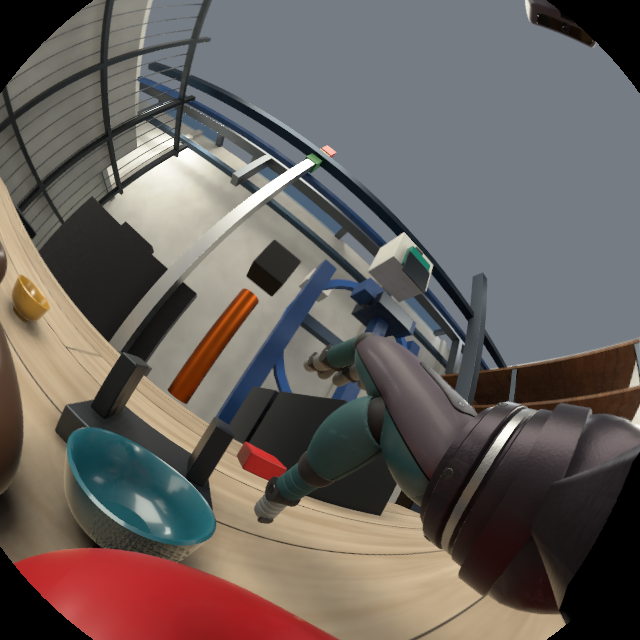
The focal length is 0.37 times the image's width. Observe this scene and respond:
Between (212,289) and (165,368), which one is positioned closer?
(165,368)

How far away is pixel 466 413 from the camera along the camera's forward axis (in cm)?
7.3

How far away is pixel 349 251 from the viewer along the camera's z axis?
361.5cm

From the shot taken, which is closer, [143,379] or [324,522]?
[324,522]

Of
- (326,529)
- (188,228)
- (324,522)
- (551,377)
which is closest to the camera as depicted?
(326,529)

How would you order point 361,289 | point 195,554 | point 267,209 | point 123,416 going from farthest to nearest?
point 267,209 > point 361,289 > point 123,416 > point 195,554

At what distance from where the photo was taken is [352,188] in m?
1.85

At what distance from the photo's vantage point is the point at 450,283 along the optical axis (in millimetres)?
2154

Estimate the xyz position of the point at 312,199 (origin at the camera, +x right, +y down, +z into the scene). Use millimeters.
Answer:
(-101, -1627, 2908)

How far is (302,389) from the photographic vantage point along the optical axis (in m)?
2.75

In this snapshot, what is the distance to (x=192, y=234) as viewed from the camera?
8.179ft

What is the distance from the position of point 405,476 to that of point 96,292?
1548mm

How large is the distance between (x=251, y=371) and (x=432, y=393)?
4.543 ft

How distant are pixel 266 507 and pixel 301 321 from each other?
149.1 centimetres

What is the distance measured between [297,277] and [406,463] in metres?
3.07

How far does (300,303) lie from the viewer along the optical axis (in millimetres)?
1620

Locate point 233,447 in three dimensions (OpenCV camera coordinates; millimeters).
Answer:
(-194, 286, 453)

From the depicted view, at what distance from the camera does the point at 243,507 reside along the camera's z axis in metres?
0.18

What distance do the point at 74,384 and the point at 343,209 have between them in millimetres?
2113

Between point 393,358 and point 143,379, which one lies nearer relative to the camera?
point 393,358

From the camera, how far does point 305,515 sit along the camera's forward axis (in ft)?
0.82

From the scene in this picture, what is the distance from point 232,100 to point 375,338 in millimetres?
2622

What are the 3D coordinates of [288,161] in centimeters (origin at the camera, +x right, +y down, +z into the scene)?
(-27.5, -138.6, 173.3)
